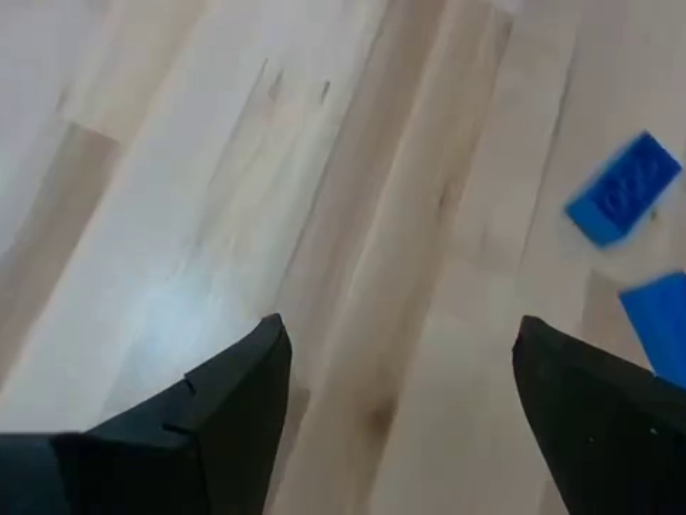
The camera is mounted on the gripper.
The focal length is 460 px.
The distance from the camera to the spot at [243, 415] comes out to 74 millimetres.
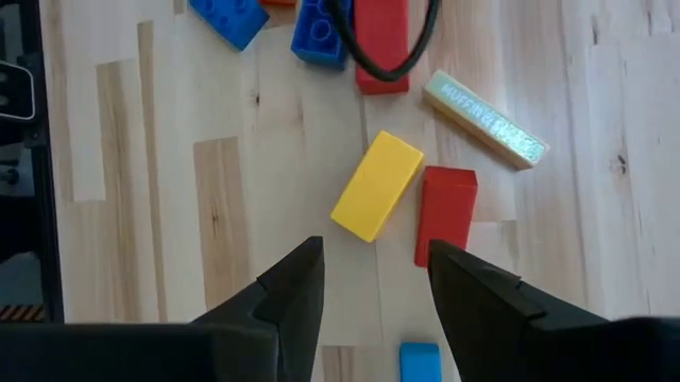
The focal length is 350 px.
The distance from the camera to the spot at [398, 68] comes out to 195 millimetres.
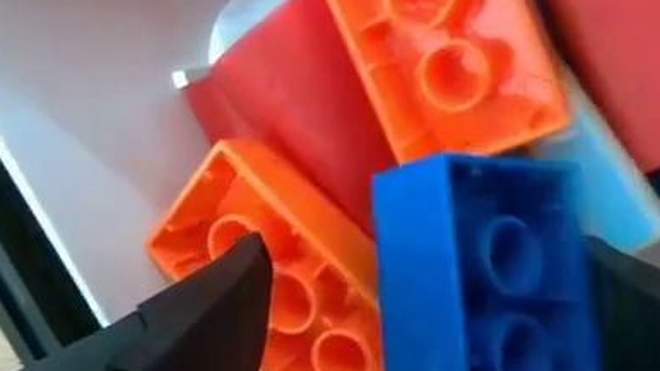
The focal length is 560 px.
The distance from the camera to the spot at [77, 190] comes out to 112 millimetres.
